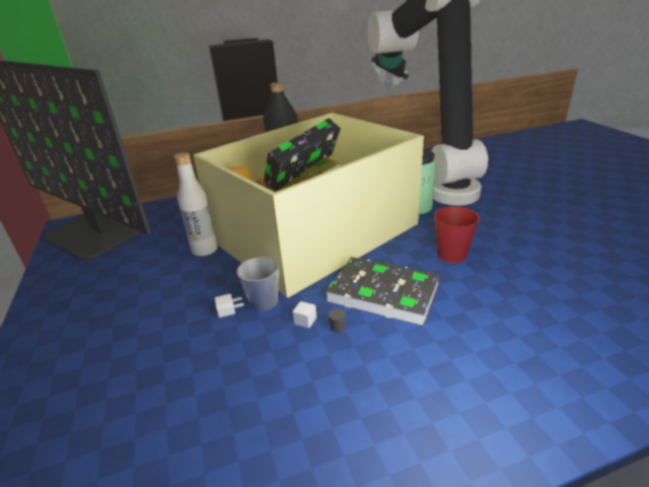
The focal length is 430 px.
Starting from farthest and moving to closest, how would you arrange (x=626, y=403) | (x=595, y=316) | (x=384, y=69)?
(x=384, y=69), (x=595, y=316), (x=626, y=403)

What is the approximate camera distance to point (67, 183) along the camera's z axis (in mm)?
1037

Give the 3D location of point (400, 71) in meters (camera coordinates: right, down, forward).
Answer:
(0.232, -0.528, 1.321)

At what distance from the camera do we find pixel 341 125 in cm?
111.5

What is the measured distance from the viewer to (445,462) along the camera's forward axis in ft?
1.787

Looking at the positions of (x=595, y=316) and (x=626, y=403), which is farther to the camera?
(x=595, y=316)

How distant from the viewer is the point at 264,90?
244.2cm

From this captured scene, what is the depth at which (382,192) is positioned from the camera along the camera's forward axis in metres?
0.918

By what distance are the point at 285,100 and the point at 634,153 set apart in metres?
1.102

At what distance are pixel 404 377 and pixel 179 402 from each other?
1.120 feet

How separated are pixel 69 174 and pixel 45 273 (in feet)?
0.772

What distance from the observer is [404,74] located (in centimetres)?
136.3

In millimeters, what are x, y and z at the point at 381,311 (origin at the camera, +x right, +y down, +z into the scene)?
(104, 124, 780)

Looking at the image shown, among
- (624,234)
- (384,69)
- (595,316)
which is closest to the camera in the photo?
(595,316)

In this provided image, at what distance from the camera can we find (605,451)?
1.783ft

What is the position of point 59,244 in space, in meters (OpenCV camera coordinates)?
(-0.651, 0.001, 1.055)

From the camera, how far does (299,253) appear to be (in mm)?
819

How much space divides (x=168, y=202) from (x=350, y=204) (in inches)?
24.81

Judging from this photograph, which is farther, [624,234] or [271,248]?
[624,234]

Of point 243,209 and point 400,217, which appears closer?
point 243,209

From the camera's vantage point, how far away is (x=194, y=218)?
0.938 meters

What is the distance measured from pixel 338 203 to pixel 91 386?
523 mm

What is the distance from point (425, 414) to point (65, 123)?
2.926ft
